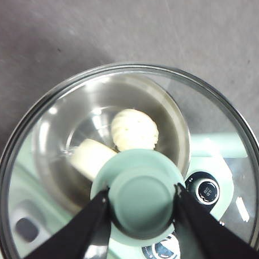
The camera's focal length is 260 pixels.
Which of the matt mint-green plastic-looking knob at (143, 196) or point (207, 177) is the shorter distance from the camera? The matt mint-green plastic-looking knob at (143, 196).
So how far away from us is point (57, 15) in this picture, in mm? About 434 mm.
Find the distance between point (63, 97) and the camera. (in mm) Point (63, 97) sits about 154 mm away.
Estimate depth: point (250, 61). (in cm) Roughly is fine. Its depth is about 45 cm.
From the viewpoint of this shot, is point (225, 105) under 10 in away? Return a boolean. true
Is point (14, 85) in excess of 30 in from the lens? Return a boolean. false
